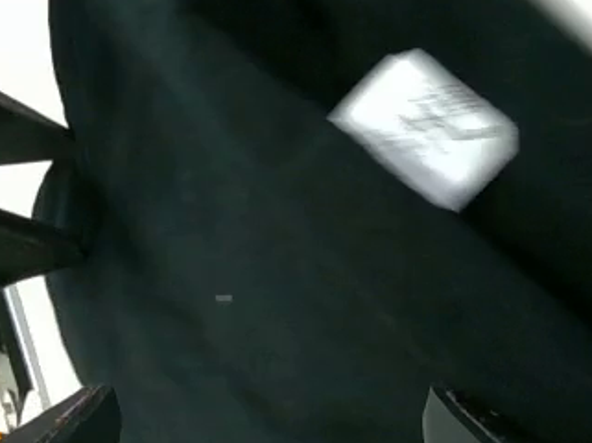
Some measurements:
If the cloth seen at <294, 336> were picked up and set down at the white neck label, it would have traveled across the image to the right.
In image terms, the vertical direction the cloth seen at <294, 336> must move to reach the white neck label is up.
